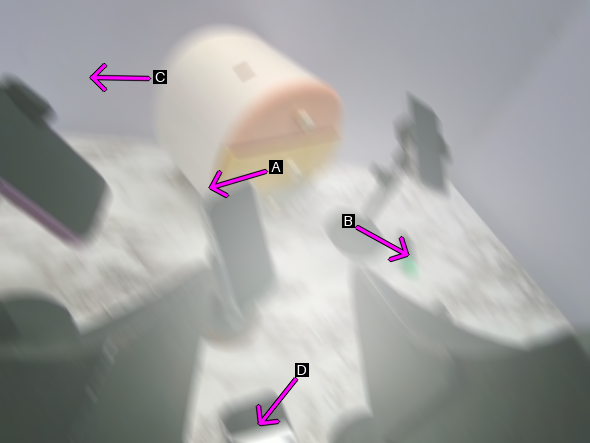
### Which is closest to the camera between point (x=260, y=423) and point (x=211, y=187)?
Point (x=260, y=423).

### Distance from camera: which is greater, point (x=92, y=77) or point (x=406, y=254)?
Point (x=406, y=254).

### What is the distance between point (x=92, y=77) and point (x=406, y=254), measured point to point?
61.0 centimetres.

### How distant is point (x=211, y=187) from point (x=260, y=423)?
28.7 centimetres.

